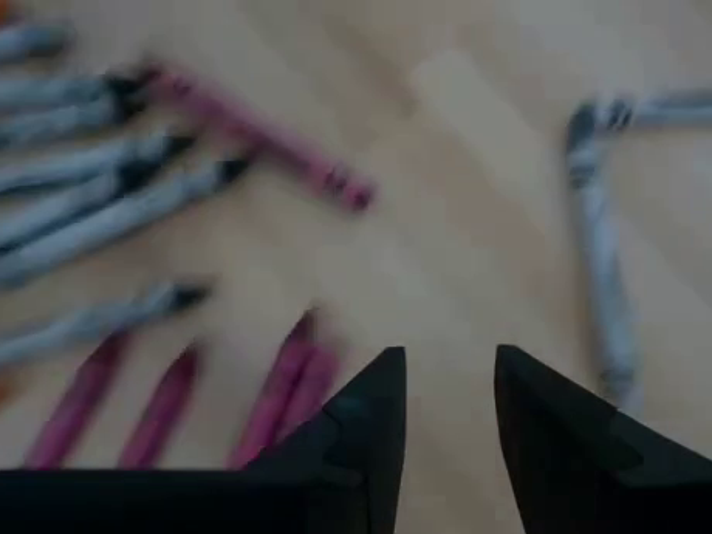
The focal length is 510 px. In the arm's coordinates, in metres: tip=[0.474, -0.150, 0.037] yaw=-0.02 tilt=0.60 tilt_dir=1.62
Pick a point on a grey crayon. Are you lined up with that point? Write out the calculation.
Grey crayon: at (67, 169)
Going straight down, the gripper lands at: (445, 374)
Offset right in the picture: about -0.115 m
Offset up in the picture: about 0.063 m
Picture right, in the arm's axes = (cos(yaw), sin(yaw)) = (cos(-0.02), sin(-0.02)) = (1.000, -0.020)
Picture up, in the arm's axes = (-sin(yaw), cos(yaw)) = (0.020, 1.000)
Move = offset right * picture right + offset up * picture up = -0.115 * (1.000, -0.020) + 0.063 * (0.020, 1.000) = (-0.114, 0.065) m
Target = tip + move = (0.474, -0.150) + (-0.114, 0.065) = (0.360, -0.085) m
Distance to move = sqrt((-0.114)^2 + 0.065^2) = 0.131 m
Lined up (within 0.02 m)? 0.131 >= 0.02, so no
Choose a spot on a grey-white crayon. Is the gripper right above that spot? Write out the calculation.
Grey-white crayon: at (146, 206)
Going straight down, the gripper lands at: (445, 374)
Offset right in the picture: about -0.089 m
Offset up in the picture: about 0.050 m
Picture right, in the arm's axes = (cos(yaw), sin(yaw)) = (cos(-0.02), sin(-0.02)) = (1.000, -0.020)
Picture up, in the arm's axes = (-sin(yaw), cos(yaw)) = (0.020, 1.000)
Move = offset right * picture right + offset up * picture up = -0.089 * (1.000, -0.020) + 0.050 * (0.020, 1.000) = (-0.088, 0.052) m
Target = tip + move = (0.474, -0.150) + (-0.088, 0.052) = (0.386, -0.098) m
Distance to move = sqrt((-0.088)^2 + 0.052^2) = 0.102 m
Lined up (within 0.02 m)? 0.102 >= 0.02, so no
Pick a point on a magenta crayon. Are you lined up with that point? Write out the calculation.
Magenta crayon: at (67, 423)
Going straight down, the gripper lands at: (445, 374)
Offset right in the picture: about -0.108 m
Offset up in the picture: about -0.013 m
Picture right, in the arm's axes = (cos(yaw), sin(yaw)) = (cos(-0.02), sin(-0.02)) = (1.000, -0.020)
Picture up, in the arm's axes = (-sin(yaw), cos(yaw)) = (0.020, 1.000)
Move = offset right * picture right + offset up * picture up = -0.108 * (1.000, -0.020) + (-0.013) * (0.020, 1.000) = (-0.108, -0.011) m
Target = tip + move = (0.474, -0.150) + (-0.108, -0.011) = (0.366, -0.161) m
Distance to move = sqrt((-0.108)^2 + (-0.011)^2) = 0.109 m
Lined up (within 0.02 m)? 0.109 >= 0.02, so no
